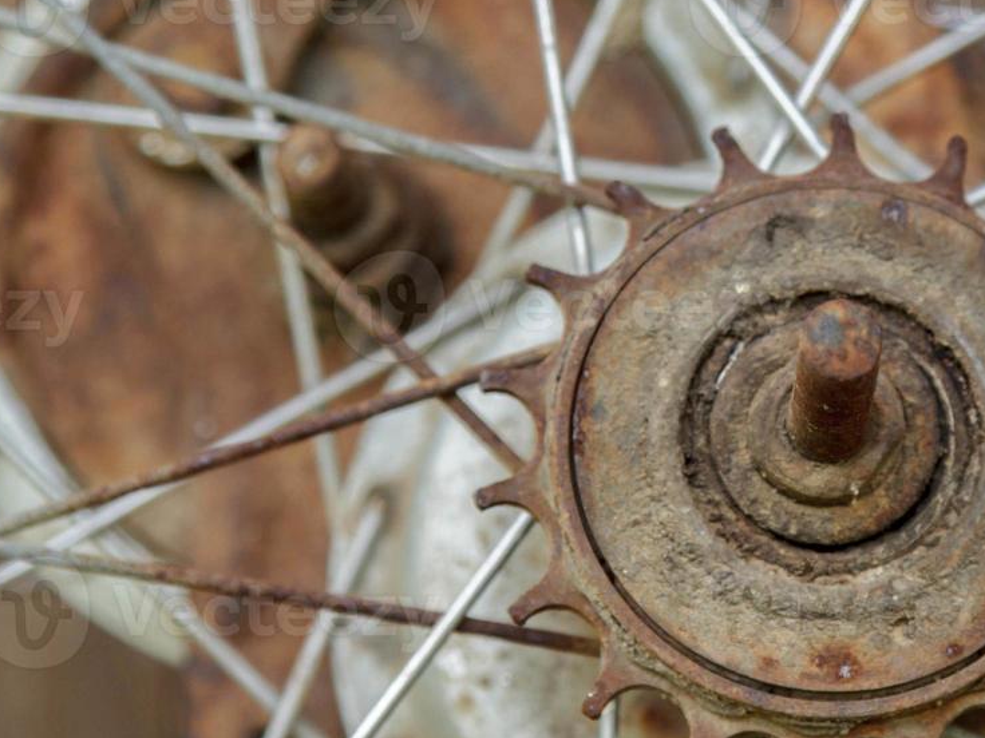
1. Depth to the corroded bolt at <834, 380>, please.
~33.0 cm
2. Let me know the depth of the point at <410, 8>.
~45.0 cm
3. What's the depth to the point at <866, 503>?
~35.6 cm
4. Which sits in front relative to the camera, the point at <651, 591> or the point at <157, 222>?
The point at <651, 591>
5. What distance separates the corroded bolt at <834, 380> from the point at <157, 222>?
~15.8 cm
